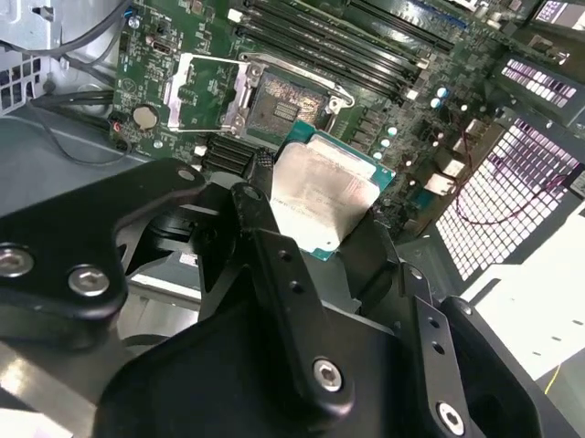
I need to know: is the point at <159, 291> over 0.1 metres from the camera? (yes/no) Yes
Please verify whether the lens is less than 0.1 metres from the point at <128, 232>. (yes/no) Yes
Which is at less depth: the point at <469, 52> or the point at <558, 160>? point at <558, 160>
